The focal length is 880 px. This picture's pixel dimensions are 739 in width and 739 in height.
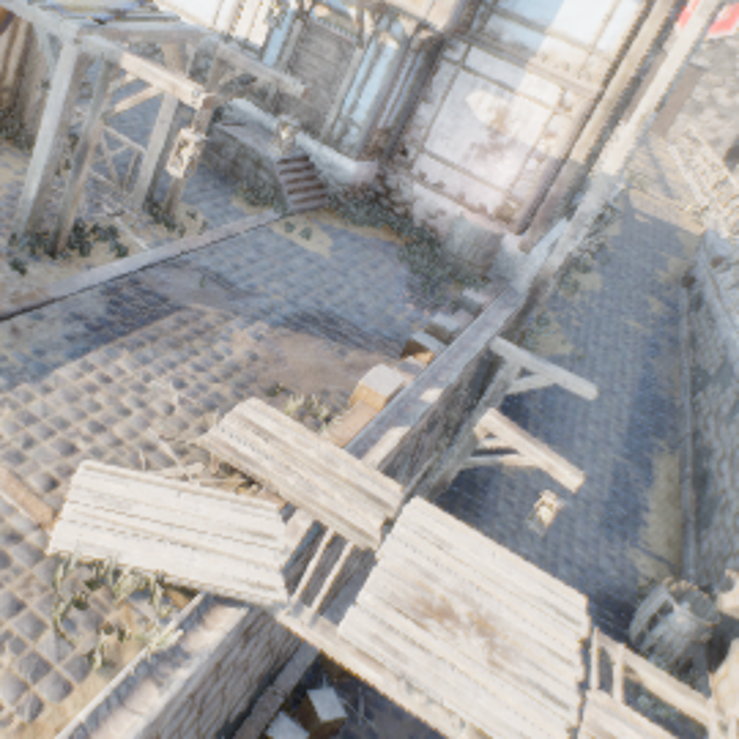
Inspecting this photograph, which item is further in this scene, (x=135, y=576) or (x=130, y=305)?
(x=130, y=305)

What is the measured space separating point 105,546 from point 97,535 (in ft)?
0.54

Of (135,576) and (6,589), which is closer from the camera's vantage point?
(6,589)

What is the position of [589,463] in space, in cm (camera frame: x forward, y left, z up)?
(1965, -438, -184)

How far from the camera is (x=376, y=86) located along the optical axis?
55.2 feet

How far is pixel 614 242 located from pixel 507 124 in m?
12.5

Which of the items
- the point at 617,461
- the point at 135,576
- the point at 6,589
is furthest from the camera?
the point at 617,461

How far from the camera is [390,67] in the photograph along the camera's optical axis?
16559 millimetres

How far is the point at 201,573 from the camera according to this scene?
7.59 m

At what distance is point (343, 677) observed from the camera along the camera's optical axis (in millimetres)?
12166

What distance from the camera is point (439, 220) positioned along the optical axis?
58.9ft

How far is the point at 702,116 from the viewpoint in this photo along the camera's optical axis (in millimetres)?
48241

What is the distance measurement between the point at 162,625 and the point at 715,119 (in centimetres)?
4785

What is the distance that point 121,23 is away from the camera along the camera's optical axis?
1073 cm

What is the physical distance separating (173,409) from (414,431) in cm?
373

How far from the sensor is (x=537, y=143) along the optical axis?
55.9ft

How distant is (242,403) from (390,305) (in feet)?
17.6

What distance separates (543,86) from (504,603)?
35.6ft

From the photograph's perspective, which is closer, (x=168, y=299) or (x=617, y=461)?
(x=168, y=299)

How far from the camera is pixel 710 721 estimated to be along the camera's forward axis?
363 inches

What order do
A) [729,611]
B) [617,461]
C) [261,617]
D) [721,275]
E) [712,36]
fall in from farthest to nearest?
[712,36], [721,275], [617,461], [729,611], [261,617]

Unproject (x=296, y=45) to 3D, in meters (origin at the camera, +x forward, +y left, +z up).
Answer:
(17.20, 1.52, 6.63)

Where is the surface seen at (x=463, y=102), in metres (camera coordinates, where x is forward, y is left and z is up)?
(17.25, -1.75, 5.30)
